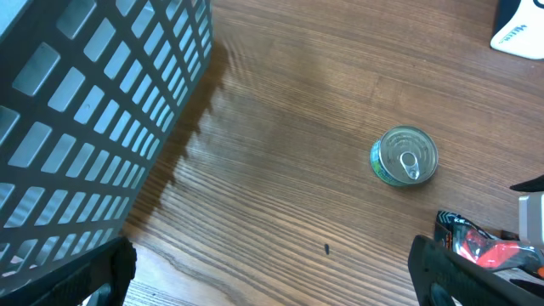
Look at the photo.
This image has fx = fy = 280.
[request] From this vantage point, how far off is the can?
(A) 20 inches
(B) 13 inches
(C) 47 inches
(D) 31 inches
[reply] B
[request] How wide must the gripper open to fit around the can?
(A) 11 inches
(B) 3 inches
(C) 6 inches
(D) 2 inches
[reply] B
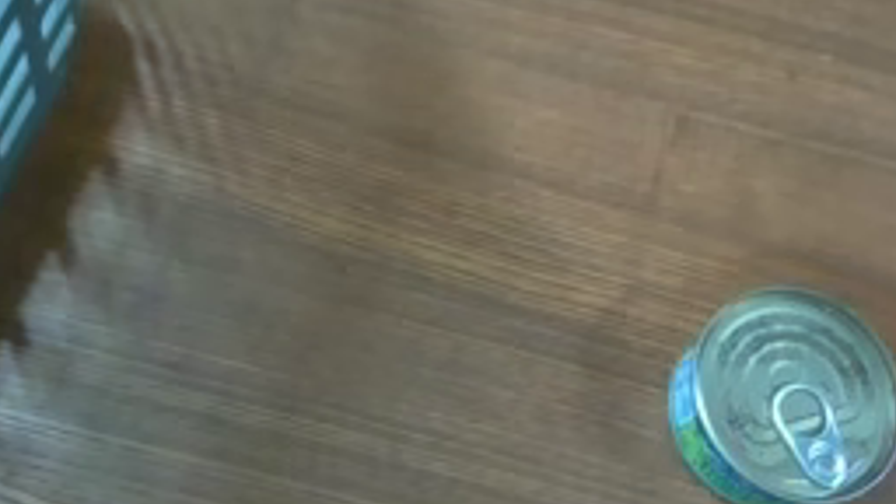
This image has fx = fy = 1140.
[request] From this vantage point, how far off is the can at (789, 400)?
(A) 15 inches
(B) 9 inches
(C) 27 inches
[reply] A
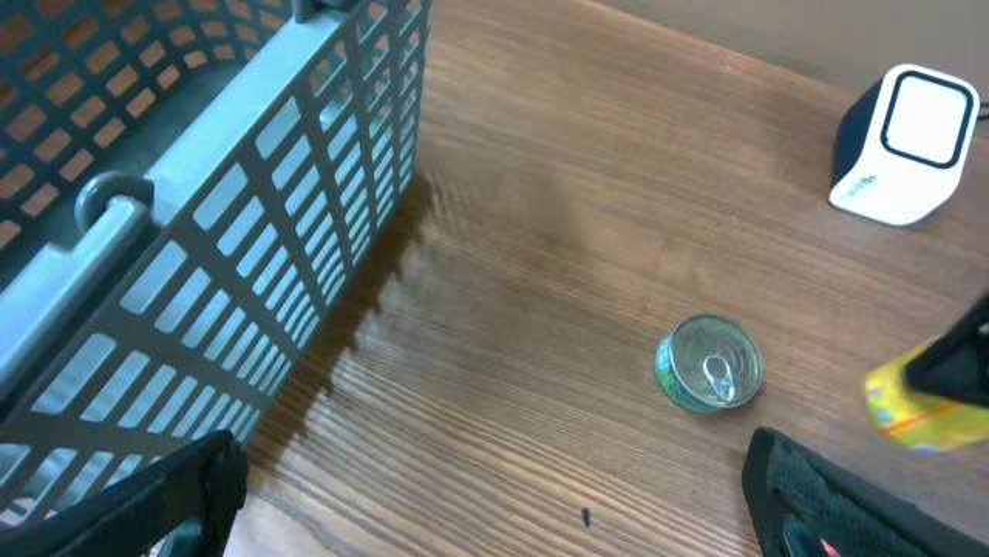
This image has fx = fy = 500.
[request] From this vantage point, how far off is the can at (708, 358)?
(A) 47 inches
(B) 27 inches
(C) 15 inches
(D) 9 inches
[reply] C
